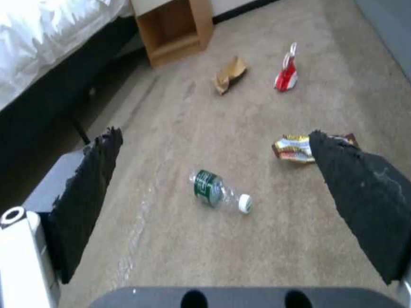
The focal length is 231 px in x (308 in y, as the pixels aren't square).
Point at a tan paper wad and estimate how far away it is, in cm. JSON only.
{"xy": [229, 74], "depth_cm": 99.6}
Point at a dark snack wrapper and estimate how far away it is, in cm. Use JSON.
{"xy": [294, 148], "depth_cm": 58.5}
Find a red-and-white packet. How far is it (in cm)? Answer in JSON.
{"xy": [287, 73], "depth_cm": 85.5}
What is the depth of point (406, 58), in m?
0.638
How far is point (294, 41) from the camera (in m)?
1.073
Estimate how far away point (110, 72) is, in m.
2.028
